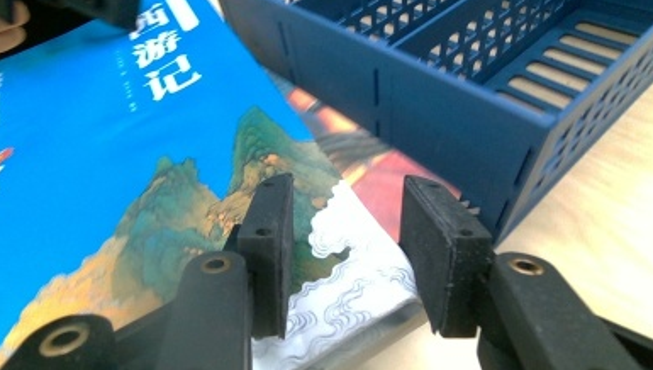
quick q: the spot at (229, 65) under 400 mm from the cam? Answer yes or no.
yes
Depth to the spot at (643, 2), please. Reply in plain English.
Relative to the camera, the spot at (643, 2) sits at a depth of 298 mm.
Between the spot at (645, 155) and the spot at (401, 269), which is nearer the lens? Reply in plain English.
Between the spot at (401, 269) and the spot at (645, 155), the lens is nearest to the spot at (401, 269).
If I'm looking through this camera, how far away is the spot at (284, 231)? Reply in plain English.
The camera's distance to the spot at (284, 231) comes out to 74 mm.
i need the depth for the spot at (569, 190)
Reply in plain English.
The spot at (569, 190) sits 225 mm from the camera.
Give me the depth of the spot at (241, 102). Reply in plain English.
The depth at the spot at (241, 102) is 156 mm.
